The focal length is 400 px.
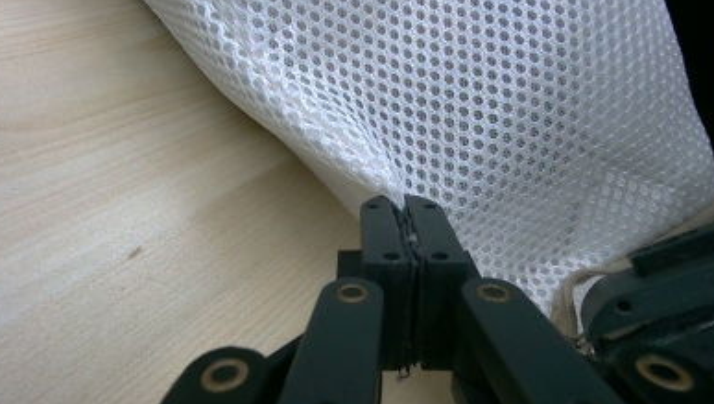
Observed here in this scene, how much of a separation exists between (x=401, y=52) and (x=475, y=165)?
53 millimetres

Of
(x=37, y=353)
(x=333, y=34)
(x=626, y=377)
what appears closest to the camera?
(x=626, y=377)

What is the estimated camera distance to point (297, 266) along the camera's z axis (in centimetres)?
15.4

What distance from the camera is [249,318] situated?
13.8 centimetres

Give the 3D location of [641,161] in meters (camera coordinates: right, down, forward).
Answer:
(0.125, -0.018, 0.172)

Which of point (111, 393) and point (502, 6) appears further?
point (502, 6)

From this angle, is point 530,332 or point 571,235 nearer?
point 530,332

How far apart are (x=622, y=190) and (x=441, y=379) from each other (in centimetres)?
11.3

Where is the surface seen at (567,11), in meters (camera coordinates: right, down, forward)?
(0.083, -0.075, 0.155)

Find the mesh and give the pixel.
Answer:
(491,100)

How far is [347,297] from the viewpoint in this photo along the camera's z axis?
0.223 ft

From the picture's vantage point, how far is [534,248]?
16.8 centimetres

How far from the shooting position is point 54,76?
142mm

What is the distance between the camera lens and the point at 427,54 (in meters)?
0.153

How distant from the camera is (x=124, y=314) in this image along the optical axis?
12.3 centimetres

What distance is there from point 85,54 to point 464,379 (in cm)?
16.9

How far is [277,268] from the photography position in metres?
0.150
